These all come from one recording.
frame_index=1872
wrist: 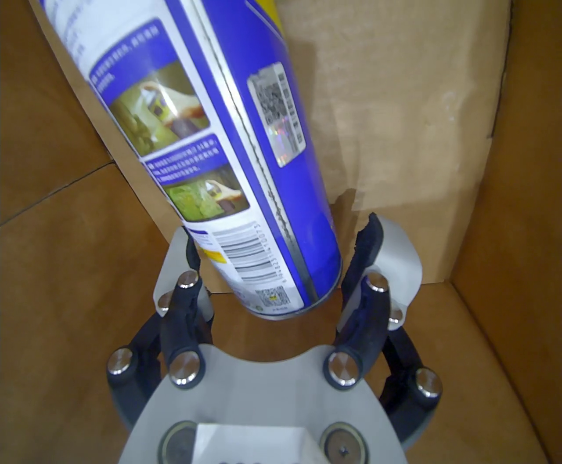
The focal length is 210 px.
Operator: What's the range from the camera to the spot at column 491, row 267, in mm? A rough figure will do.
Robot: 117 mm
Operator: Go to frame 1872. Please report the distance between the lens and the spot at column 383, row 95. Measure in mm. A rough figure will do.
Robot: 104 mm
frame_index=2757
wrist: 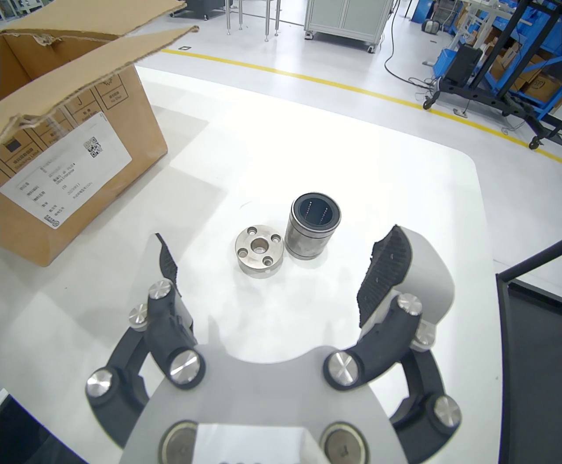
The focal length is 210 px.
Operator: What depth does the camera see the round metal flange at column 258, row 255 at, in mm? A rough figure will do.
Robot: 233 mm
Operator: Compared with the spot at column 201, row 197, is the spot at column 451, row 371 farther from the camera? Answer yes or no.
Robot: no
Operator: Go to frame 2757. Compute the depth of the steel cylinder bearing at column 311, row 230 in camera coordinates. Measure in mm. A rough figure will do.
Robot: 201 mm
